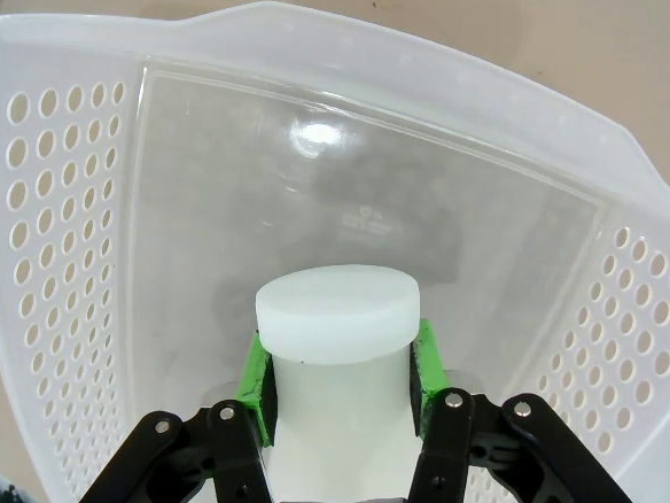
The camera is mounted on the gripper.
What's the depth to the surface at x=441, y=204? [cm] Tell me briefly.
Estimated at 14.7 cm.

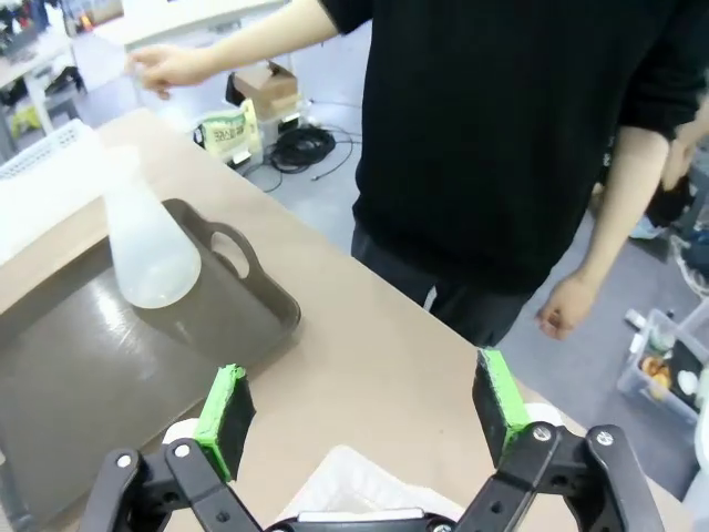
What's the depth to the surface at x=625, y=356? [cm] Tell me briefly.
Estimated at 125.3 cm.

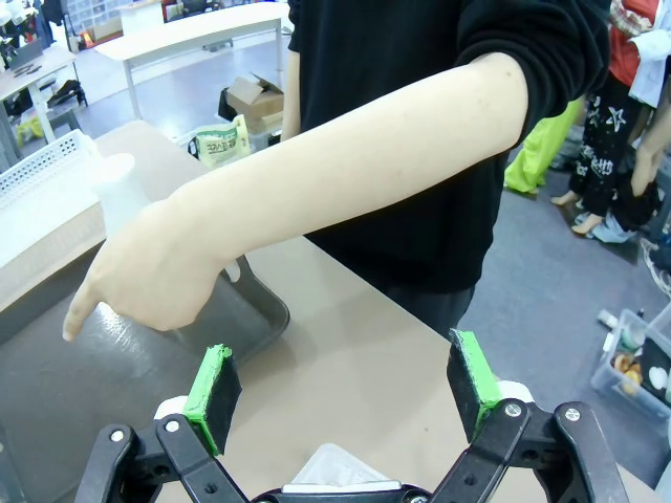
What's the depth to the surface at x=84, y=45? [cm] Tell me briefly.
Estimated at 449.1 cm.

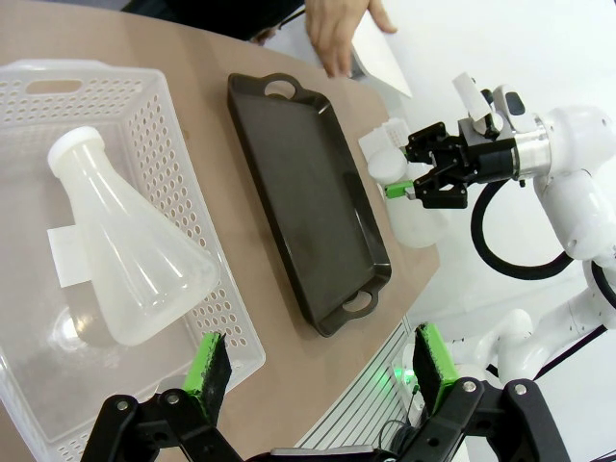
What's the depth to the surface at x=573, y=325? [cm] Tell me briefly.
Estimated at 68.1 cm.

